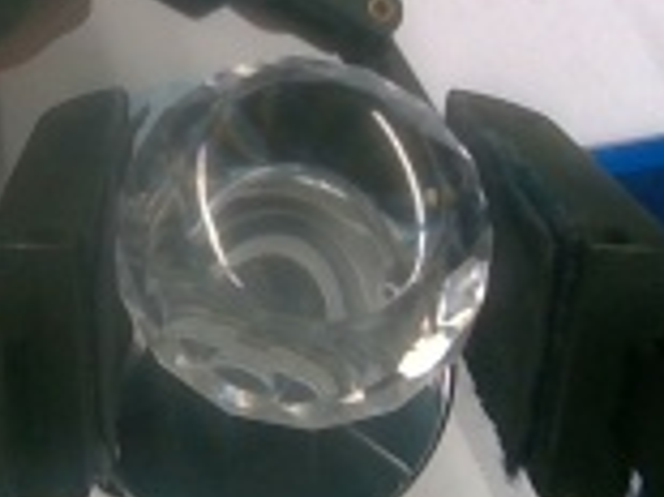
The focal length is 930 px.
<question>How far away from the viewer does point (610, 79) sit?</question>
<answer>30.1 cm</answer>
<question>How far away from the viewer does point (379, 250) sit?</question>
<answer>8.8 cm</answer>
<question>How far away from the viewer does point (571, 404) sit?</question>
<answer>8.4 cm</answer>
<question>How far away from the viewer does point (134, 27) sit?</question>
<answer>27.4 cm</answer>
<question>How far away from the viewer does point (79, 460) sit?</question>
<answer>8.0 cm</answer>
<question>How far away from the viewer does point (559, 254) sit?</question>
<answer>8.1 cm</answer>
